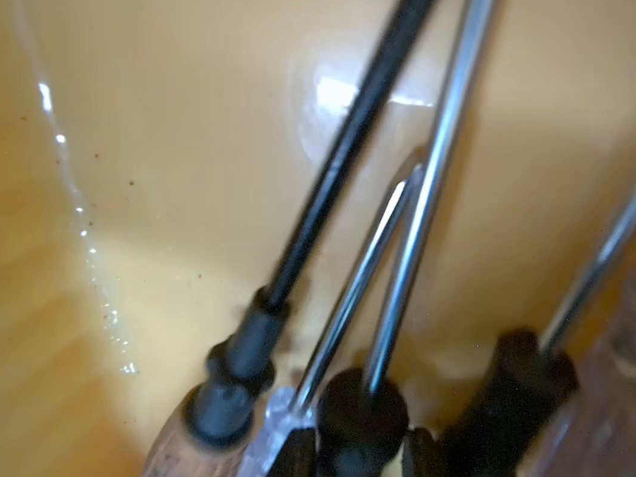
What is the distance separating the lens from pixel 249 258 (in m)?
0.108

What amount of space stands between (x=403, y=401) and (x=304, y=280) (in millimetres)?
38

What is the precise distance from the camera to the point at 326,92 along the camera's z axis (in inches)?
3.20

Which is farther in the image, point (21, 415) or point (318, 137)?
point (21, 415)

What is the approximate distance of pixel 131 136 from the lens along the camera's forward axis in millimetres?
98

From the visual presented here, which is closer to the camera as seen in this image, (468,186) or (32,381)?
(468,186)

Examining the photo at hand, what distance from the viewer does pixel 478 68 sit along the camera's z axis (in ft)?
0.228

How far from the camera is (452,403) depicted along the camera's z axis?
0.111 m

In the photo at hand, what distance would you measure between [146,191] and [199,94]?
0.030 meters

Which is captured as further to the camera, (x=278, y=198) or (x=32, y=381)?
(x=32, y=381)

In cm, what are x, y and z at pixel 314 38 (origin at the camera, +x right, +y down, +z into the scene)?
(0.0, -3.6, 7.7)

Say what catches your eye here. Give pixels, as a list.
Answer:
- black-handled screwdriver [362,407]

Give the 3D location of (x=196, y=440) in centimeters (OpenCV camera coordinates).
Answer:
(-3.1, 4.9, 11.2)

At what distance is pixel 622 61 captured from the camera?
0.208ft

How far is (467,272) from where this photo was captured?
3.71 inches

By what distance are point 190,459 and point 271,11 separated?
105 millimetres

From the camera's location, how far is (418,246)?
8.8 centimetres

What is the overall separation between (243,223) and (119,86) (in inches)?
1.55
